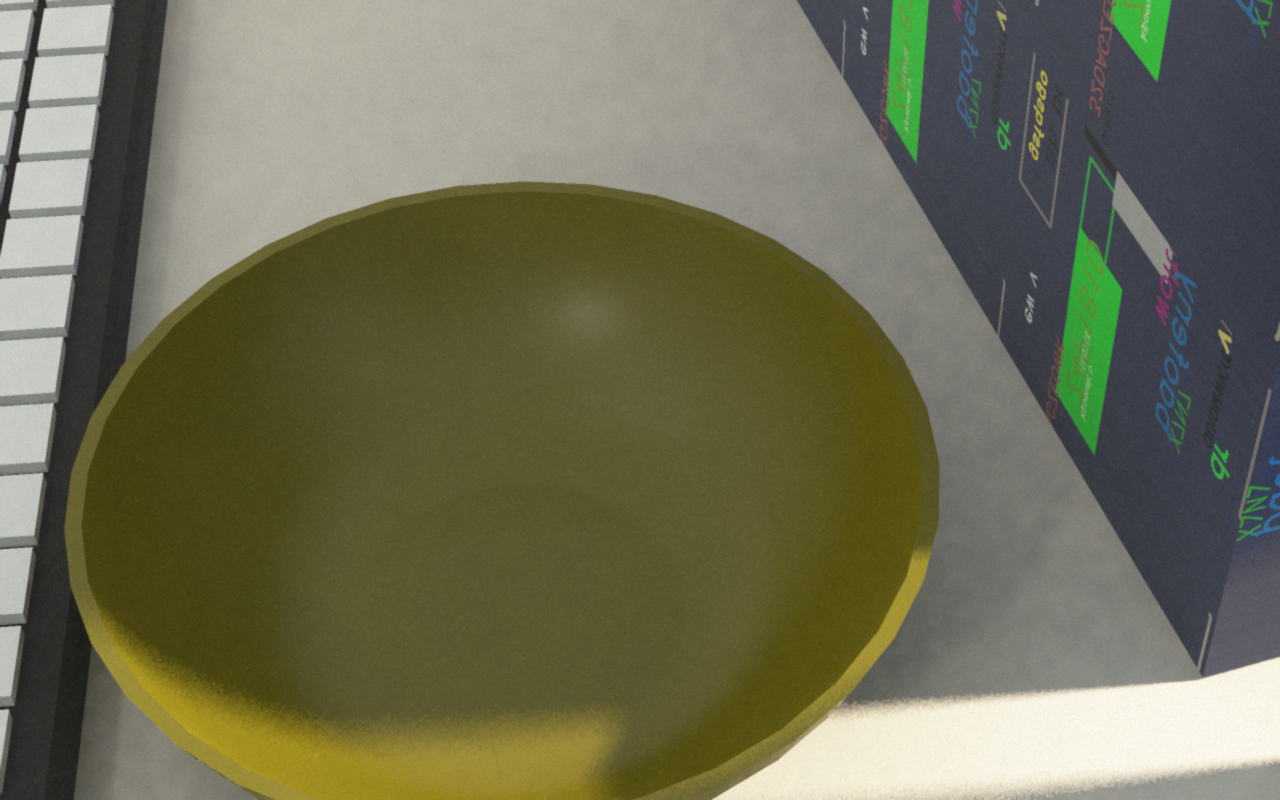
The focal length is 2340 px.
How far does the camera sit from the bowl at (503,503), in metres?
0.466
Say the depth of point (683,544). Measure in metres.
0.457
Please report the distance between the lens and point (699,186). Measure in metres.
0.537
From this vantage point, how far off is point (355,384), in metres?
0.472
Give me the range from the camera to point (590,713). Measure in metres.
0.430
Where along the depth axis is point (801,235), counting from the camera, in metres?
0.524
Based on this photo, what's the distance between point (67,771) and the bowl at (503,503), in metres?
0.100
